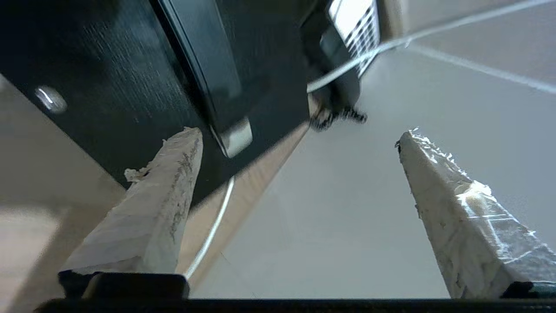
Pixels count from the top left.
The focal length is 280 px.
> Can you tell if the silver-ended handle @ 217,86 is more than 25 centimeters away from the camera? Answer yes or no.
No.
> How far does the surface at 368,181 lie from the point of view of this shot? Use cm.
Along the camera's viewing axis, the surface at 368,181 is 48.6 centimeters out.
> From where this photo was taken, how far away is the surface at 256,250? Use cm.
The camera depth at the surface at 256,250 is 55.2 centimeters.
